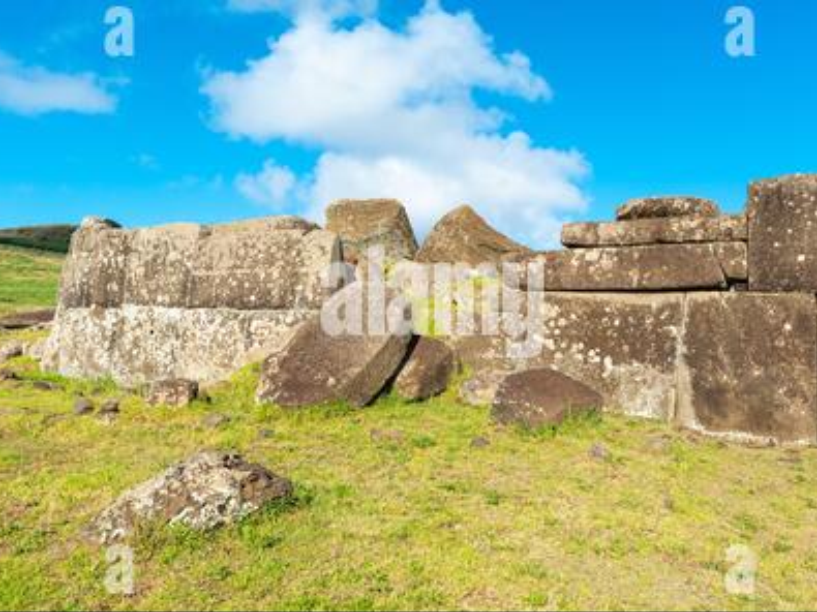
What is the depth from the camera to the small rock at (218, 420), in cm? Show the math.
Edges: (202, 423), (231, 417)
Actual span across the line of sight ≈ 33.3 cm
Apparent span = √((231 − 202)² + (423 − 417)²) = 30 px
Focal length ≈ 710 px
Distance from the camera = focal length × actual span / apparent span = 710 × 33.3 / 30 = 788.1 cm
